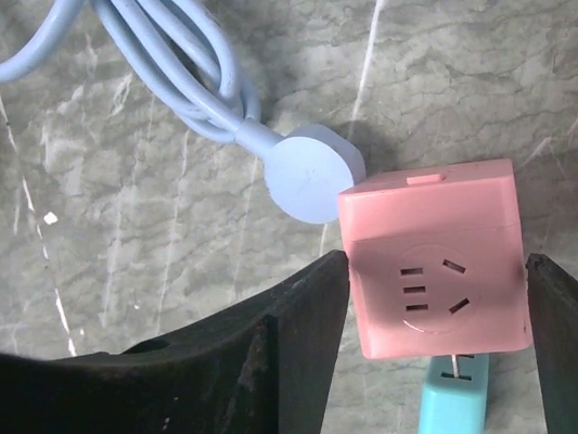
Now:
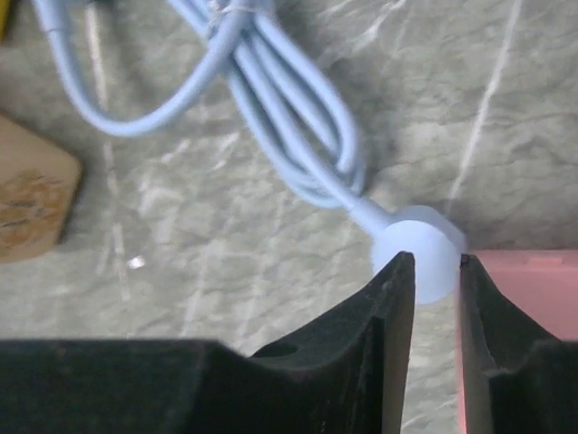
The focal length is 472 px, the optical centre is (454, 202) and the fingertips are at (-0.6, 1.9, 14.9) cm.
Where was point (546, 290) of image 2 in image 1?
[424, 208]
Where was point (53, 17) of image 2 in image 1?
out of view
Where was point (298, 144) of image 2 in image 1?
[177, 73]
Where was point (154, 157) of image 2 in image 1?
[50, 108]
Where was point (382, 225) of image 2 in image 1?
[269, 145]
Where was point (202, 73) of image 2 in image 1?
[62, 4]
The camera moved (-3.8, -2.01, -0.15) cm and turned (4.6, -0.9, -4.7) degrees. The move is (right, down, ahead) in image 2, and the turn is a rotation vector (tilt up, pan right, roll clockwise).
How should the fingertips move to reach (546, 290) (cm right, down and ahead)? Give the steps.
Match in image 1: (424, 208)
Lens distortion: small
With the camera's turn undone = (424, 208) rotated by (-4.6, 0.9, 4.7) degrees = (429, 244)
Parallax in x = 429 − 546 = -117 px
Pixels from centre = 429 − 454 = -25 px
Depth = (focal length × move right − pixels from centre × move ahead) ÷ parallax = (472 × (-3.8) − (-25) × (-0.15)) ÷ (-117) = (-1793.6 − 3.75) ÷ (-117) = -1797.35 ÷ (-117) = 15.4 cm
Right of the camera = (x − centre x) × depth ÷ focal length = (546 − 454) × 15.4 ÷ 472 = 3.0 cm
Down from the camera = (y − centre y) × depth ÷ focal length = (290 − 202) × 15.4 ÷ 472 = 2.9 cm
Offset = (right, down, depth) − fingertips = (3.0, 2.9, 15.4) − (-0.6, 1.9, 14.9) = (3.6, 1.0, 0.5) cm
Between the fingers? maybe
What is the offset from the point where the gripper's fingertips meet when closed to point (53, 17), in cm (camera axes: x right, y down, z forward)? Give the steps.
Match in image 1: out of view, so can't triangulate
Depth ≈ 19.9 cm
Right of the camera ≈ -17.1 cm
Down from the camera ≈ -7.9 cm
Offset = (right, down, depth) − fingertips = (-17.1, -7.9, 19.9) − (-0.6, 1.9, 14.9) = (-16.5, -9.8, 5.0) cm
Between the fingers? no
